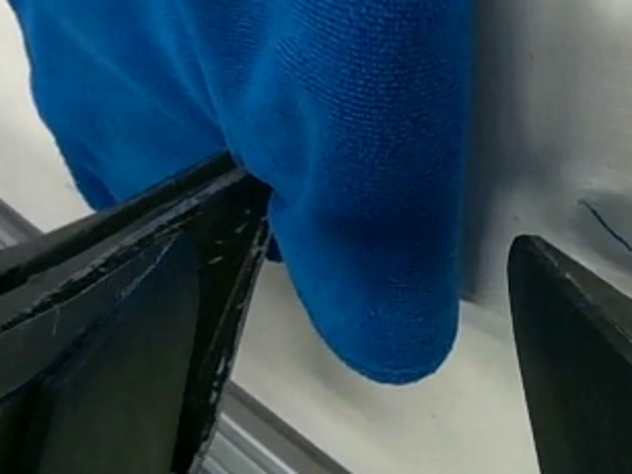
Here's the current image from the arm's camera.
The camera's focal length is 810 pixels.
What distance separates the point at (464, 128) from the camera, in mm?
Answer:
141 mm
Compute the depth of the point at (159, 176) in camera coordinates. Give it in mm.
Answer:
263 mm
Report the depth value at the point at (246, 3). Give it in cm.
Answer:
14.4 cm
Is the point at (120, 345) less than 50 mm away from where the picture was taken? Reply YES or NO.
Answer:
NO
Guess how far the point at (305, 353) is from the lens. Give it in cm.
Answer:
27.8 cm
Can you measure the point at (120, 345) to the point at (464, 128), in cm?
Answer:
7.0 cm
